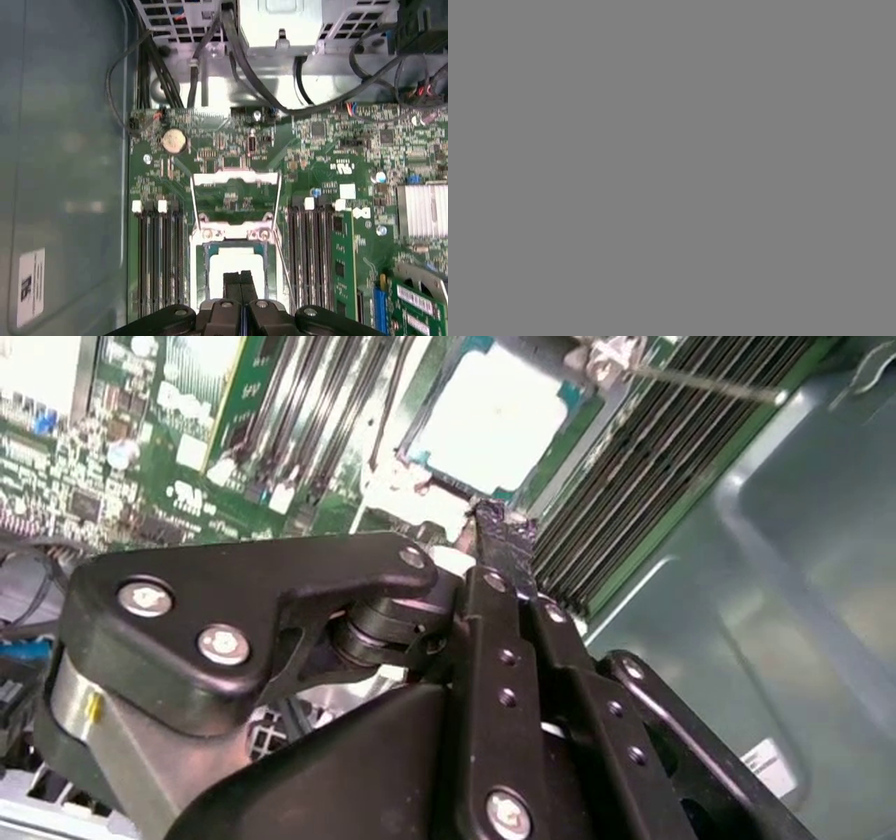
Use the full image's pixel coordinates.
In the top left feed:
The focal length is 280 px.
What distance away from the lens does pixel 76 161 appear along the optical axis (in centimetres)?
16.0

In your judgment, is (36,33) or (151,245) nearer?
(36,33)

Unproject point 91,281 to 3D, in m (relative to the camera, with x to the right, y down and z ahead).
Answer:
(-0.084, 0.071, 0.177)

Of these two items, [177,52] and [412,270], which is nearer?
[412,270]

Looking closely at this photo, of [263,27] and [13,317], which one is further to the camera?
[263,27]

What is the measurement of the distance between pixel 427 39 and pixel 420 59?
0.078 m

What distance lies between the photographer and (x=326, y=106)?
23.1 cm

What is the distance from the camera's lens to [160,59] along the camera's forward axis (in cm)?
25.2

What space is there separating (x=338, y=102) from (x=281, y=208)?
100 mm

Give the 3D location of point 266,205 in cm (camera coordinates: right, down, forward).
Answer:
(3.7, 2.9, 23.3)

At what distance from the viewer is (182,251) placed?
0.230 m

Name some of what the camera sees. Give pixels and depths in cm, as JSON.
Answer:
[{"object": "cpu cover", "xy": [233, 178], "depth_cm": 23.4}]

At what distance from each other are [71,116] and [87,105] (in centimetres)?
2.1

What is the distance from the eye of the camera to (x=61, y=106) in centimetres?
14.6

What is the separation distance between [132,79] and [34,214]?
0.168 metres

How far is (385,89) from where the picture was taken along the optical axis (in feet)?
0.823

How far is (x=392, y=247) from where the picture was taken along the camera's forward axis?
227 millimetres

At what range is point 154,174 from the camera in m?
0.238
